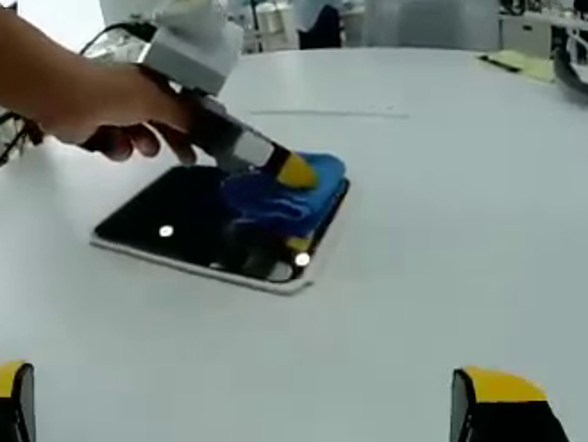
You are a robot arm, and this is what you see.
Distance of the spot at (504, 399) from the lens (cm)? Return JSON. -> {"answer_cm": 8.3}
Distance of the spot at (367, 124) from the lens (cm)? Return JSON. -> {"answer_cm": 50.6}
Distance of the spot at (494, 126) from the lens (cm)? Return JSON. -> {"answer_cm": 46.2}
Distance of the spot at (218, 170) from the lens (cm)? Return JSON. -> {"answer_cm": 42.4}
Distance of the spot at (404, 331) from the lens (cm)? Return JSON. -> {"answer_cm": 21.8}
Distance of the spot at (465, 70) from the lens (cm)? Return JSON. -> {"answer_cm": 73.2}
